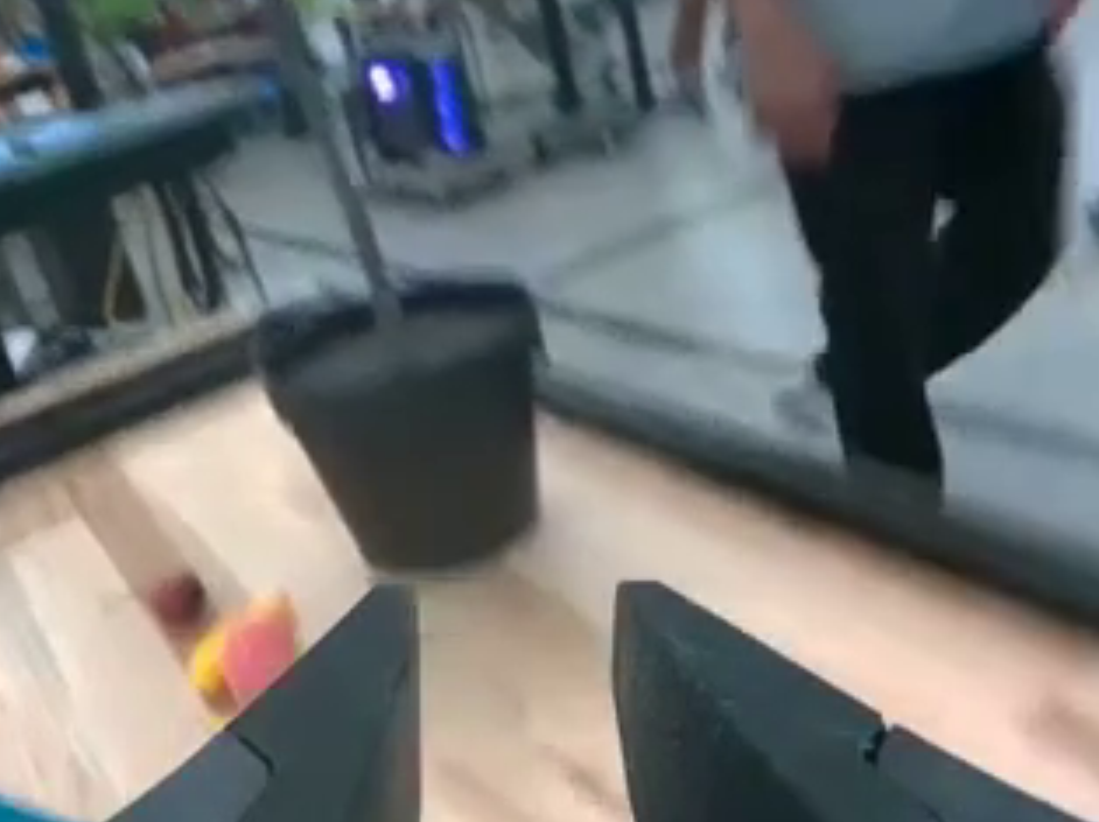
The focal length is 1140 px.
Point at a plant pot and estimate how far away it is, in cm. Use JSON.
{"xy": [400, 404], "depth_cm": 43.7}
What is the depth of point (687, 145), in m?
4.633
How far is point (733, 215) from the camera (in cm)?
365.7
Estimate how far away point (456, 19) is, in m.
4.640
